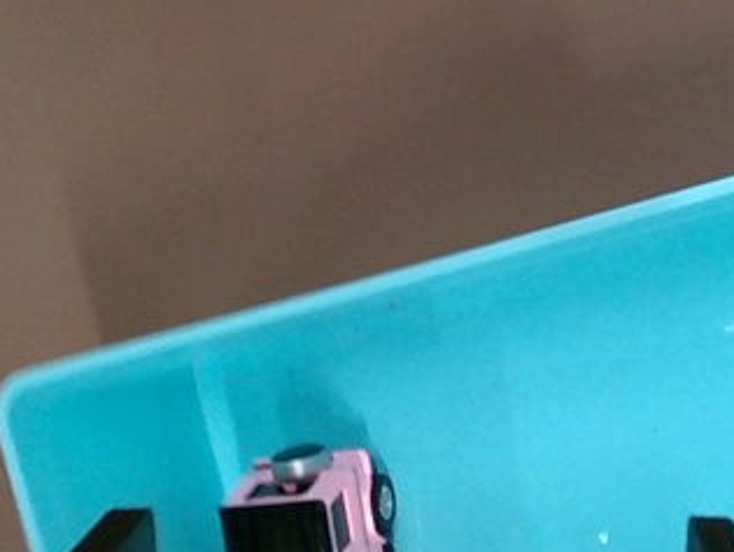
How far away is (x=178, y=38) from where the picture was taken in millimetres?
387

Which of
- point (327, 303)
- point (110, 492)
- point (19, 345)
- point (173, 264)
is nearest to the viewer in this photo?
point (327, 303)

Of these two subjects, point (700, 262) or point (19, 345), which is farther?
point (19, 345)

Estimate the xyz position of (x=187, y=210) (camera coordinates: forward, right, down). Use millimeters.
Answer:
(394, -75, -28)

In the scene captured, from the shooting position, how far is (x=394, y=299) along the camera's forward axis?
366 mm

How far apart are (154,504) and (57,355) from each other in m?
0.10

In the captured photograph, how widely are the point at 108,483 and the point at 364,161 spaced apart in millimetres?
151

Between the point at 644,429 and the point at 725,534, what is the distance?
210 millimetres

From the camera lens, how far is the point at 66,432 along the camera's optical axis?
12.96 inches

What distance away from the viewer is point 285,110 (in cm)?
37.4

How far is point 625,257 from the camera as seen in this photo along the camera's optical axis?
1.092 feet

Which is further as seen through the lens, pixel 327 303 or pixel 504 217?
pixel 504 217

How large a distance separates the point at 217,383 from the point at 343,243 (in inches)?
3.23

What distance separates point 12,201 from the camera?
423 mm

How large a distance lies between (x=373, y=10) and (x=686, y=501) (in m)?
0.23

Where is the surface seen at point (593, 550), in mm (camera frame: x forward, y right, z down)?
(350, 88, 107)

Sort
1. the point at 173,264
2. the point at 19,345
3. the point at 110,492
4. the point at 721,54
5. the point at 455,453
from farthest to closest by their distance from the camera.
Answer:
the point at 19,345, the point at 173,264, the point at 455,453, the point at 110,492, the point at 721,54

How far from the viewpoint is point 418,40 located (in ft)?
1.15

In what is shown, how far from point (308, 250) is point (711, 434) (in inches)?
6.87

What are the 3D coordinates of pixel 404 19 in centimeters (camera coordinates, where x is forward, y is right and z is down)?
(35.3, 1.5, -10.2)

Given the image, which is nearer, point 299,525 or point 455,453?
point 299,525

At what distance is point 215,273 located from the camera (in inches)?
15.46

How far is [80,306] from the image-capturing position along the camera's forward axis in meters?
0.42
